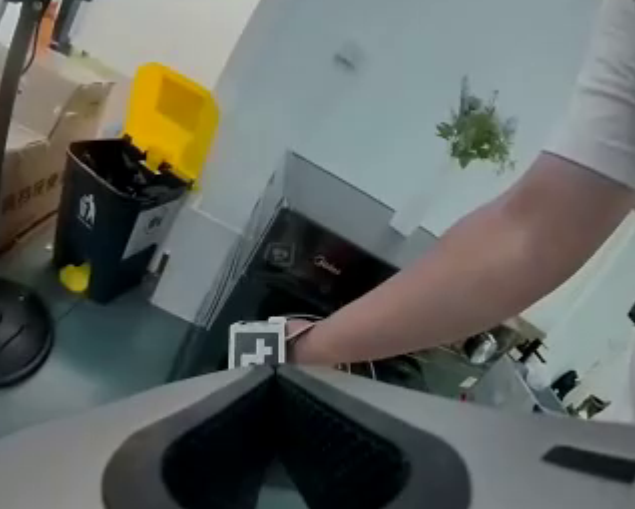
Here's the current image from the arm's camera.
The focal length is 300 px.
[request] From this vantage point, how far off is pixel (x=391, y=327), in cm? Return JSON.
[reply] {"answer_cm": 27.4}
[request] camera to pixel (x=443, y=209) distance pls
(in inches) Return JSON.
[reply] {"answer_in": 47.2}
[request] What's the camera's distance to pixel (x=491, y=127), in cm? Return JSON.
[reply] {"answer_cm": 56.8}
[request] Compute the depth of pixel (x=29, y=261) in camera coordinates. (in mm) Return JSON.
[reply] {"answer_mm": 857}
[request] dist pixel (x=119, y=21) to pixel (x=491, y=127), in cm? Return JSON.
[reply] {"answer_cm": 152.5}
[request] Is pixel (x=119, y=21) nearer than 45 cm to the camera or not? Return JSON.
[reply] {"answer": false}
